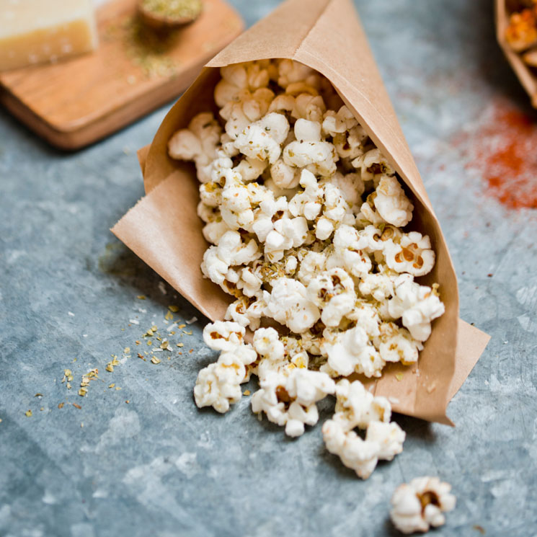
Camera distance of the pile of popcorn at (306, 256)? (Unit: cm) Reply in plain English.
Roughly 36 cm from the viewpoint.

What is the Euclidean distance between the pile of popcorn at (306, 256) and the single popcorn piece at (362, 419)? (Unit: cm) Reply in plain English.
About 7 cm.

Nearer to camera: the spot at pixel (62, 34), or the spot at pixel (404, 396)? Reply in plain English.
Going with the spot at pixel (404, 396).

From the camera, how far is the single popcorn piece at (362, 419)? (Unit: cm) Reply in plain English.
33 cm, roughly.

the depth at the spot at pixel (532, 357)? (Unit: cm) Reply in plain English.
Around 36 cm.

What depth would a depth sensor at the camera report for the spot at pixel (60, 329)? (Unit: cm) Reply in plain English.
It's 37 cm away.

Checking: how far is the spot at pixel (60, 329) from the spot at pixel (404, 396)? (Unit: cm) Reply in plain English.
About 15 cm.

